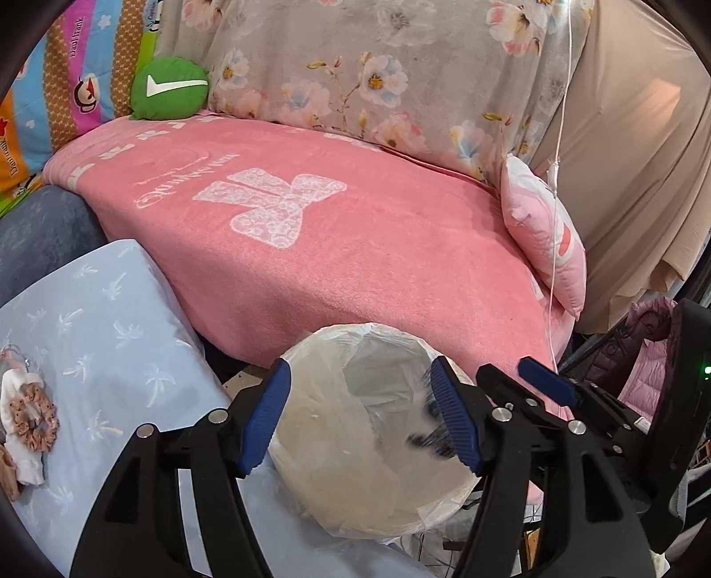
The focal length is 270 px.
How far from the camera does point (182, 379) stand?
231 millimetres

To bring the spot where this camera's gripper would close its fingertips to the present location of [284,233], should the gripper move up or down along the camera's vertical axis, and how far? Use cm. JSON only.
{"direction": "up", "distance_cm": 11.7}

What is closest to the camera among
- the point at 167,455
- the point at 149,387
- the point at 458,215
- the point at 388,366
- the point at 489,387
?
the point at 167,455

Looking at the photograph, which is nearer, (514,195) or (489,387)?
(489,387)

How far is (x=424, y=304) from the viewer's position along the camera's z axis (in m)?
0.359

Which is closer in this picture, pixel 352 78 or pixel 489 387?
pixel 489 387

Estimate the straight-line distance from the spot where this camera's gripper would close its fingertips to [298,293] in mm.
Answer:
224

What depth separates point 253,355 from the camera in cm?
42.5

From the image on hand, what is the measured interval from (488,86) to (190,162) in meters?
0.823

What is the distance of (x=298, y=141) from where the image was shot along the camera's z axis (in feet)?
2.266

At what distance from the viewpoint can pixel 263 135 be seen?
677 millimetres

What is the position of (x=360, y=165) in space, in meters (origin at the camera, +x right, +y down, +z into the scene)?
(-0.003, -0.322, 0.653)

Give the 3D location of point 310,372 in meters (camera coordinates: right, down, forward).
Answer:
(-0.062, 0.099, 0.318)

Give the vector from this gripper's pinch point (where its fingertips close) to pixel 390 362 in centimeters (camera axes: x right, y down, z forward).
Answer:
(4.0, 6.4, 23.6)

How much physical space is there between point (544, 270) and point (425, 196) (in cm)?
34.5

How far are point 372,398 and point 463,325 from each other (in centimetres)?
19.2

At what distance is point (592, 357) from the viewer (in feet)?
2.004

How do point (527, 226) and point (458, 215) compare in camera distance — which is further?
point (458, 215)

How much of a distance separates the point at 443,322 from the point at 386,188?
1.202ft

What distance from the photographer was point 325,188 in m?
0.510

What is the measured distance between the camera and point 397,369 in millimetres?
373

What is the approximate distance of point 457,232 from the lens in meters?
0.527

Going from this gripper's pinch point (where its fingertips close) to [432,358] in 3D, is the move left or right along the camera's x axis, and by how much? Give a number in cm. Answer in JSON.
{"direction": "right", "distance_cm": 9.0}

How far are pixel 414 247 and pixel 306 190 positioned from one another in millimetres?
230

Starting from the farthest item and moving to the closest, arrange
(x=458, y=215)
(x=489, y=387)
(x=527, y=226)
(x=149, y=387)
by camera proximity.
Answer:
1. (x=458, y=215)
2. (x=527, y=226)
3. (x=149, y=387)
4. (x=489, y=387)

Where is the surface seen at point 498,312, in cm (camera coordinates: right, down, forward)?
(21.7, 3.5, 39.4)

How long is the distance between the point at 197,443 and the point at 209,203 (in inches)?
16.19
